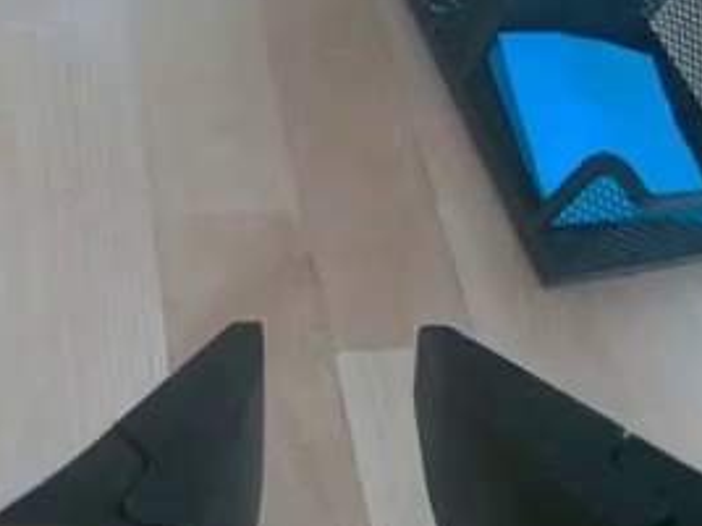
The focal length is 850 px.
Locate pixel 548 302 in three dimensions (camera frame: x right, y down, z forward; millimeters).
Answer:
(62, 12, 281)

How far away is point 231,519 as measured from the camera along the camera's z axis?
79mm

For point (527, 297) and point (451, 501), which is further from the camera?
point (527, 297)

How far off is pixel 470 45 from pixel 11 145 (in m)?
0.161

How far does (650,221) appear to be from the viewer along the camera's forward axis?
26.7 cm

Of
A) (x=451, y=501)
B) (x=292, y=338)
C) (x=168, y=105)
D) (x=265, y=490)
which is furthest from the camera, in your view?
(x=168, y=105)

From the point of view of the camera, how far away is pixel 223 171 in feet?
0.867

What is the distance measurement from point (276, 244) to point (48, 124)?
3.12 inches

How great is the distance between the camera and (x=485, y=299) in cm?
27.4

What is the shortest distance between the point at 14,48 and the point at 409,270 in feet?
0.475

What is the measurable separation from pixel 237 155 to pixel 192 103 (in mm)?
24

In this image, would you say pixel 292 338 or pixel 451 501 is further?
pixel 292 338

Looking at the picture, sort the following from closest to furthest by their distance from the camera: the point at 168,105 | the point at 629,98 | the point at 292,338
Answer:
the point at 292,338
the point at 168,105
the point at 629,98

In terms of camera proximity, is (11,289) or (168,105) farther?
(168,105)

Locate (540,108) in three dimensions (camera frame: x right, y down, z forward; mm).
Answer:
(65, -54, 302)

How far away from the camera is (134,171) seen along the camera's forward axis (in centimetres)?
25.3

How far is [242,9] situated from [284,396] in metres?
0.147

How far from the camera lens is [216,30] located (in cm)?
29.3

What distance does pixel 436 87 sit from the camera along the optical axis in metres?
0.315

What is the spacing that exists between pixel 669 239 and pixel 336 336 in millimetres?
115

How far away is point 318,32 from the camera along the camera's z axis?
0.309 m

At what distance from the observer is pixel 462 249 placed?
280mm

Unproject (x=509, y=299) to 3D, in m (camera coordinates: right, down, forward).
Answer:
(0.049, 0.011, 0.277)
